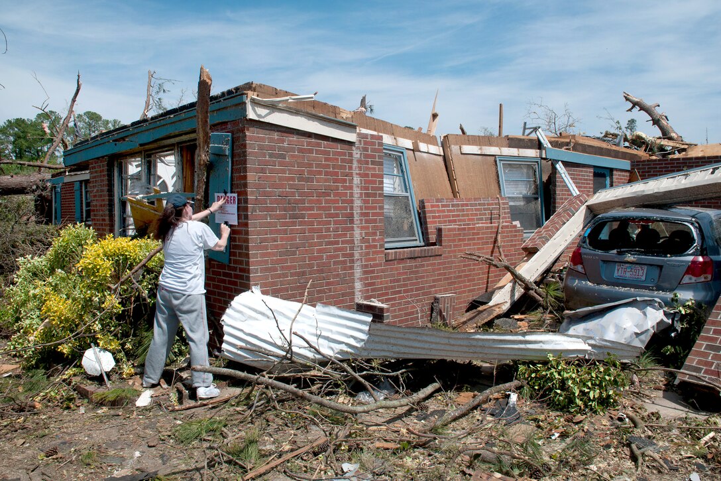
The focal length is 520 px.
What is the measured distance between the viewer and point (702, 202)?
10.7 m

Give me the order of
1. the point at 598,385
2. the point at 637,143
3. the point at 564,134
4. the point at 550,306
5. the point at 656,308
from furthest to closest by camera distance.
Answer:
the point at 637,143 > the point at 564,134 > the point at 550,306 > the point at 656,308 > the point at 598,385

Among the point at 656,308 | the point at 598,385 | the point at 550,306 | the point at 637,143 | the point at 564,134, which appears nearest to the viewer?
the point at 598,385

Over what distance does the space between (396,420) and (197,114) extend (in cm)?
349

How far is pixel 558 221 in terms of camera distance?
842cm

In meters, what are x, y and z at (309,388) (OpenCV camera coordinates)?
(-0.48, 1.37, 4.85)

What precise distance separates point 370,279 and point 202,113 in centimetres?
282

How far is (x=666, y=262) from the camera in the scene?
18.8 ft

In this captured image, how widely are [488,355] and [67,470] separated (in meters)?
3.45

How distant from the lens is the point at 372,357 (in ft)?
15.3

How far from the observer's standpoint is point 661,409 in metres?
4.58

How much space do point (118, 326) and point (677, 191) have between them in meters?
7.08

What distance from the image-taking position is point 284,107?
561cm

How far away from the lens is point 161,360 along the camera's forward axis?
5113 millimetres

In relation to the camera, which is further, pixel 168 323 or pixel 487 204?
pixel 487 204

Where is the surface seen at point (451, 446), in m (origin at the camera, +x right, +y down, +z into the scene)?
(0.67, 1.52, 3.86)

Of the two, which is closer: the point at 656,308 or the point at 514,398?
the point at 514,398

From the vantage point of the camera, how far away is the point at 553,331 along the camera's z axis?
6555 millimetres

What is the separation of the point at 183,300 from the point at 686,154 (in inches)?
478

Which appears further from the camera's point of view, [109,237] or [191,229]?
[109,237]

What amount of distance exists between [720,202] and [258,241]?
957 centimetres

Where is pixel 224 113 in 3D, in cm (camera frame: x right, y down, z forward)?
(-146, -136, 561)

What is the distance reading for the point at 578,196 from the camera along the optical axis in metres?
8.62
